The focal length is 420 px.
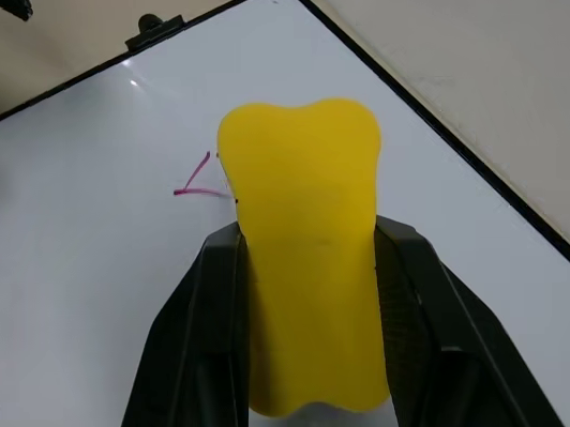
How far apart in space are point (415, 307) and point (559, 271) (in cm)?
9.6

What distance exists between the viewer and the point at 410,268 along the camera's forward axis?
0.074 m

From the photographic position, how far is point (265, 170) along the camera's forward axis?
0.305 feet

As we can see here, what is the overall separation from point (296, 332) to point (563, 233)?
0.107 m

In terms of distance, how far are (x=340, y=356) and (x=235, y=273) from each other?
0.099ft

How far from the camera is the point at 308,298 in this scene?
0.088 meters

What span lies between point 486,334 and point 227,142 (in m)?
0.062

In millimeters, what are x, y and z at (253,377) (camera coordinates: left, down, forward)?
(7, 33, 87)

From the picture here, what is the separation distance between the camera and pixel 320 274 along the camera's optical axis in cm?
8.9

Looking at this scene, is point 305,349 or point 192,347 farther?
point 305,349

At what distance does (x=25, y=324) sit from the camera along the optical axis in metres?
0.152

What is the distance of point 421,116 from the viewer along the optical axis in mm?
164

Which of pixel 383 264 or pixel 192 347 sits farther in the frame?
pixel 383 264

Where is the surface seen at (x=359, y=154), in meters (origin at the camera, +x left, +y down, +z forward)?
(-0.017, -0.013, 0.095)

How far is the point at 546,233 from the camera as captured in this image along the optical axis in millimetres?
143

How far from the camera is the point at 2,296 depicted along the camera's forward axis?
0.518 ft

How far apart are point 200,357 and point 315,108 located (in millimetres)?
60

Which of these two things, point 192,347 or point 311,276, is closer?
point 192,347

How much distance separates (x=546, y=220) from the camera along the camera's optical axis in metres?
0.147

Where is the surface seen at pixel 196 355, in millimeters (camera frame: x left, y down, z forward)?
(13, 21, 62)

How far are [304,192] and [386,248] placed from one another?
21 millimetres
